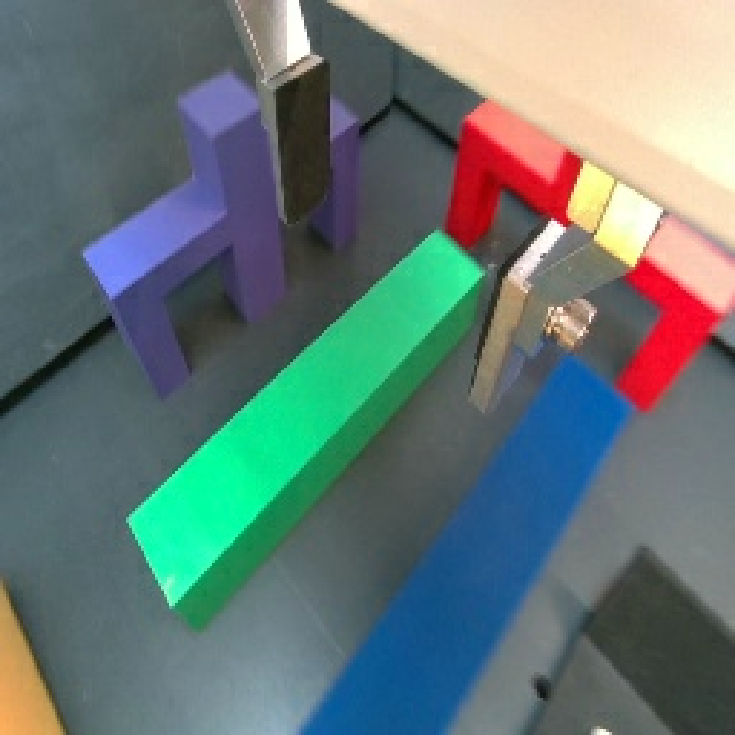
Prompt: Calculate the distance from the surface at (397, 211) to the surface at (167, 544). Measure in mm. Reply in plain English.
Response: Around 229 millimeters, point to point.

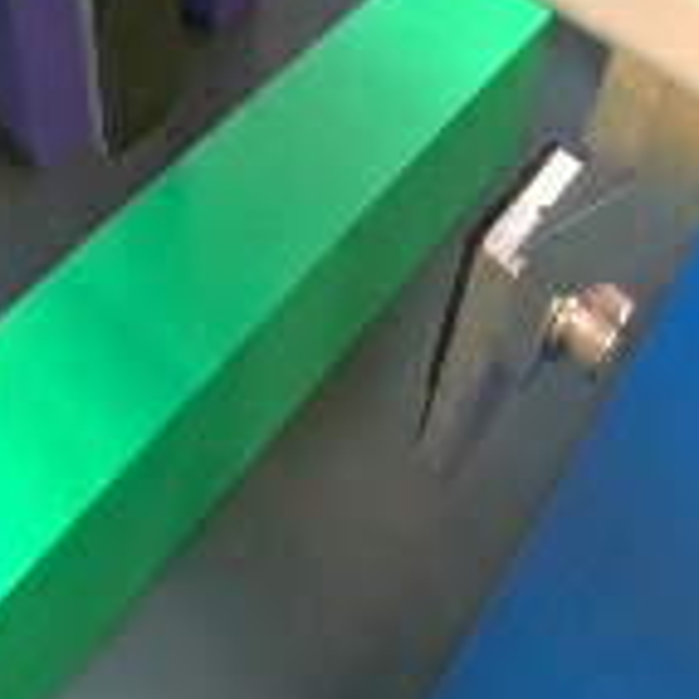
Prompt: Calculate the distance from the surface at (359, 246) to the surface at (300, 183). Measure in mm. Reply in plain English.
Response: Around 17 millimeters, point to point.

